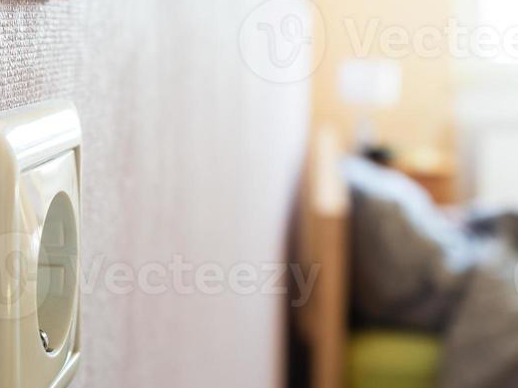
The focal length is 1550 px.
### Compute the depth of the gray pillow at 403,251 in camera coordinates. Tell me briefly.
The range from the camera to the gray pillow at 403,251 is 4017 mm.

